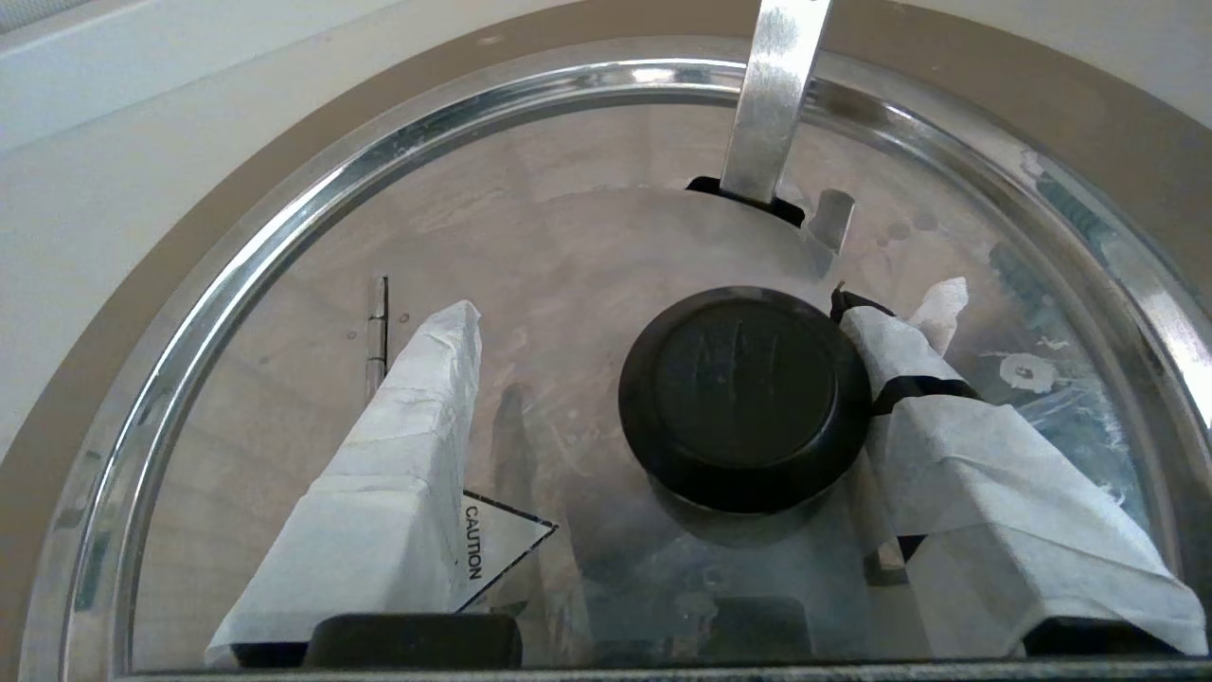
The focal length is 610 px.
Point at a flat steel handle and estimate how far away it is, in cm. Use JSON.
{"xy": [772, 105], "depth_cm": 14.0}
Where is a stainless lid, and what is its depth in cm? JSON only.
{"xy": [587, 283], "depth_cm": 14.5}
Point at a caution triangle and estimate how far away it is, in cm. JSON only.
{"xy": [502, 544], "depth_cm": 12.3}
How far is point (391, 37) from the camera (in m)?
0.220
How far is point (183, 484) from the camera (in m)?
0.147
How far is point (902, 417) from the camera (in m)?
0.094
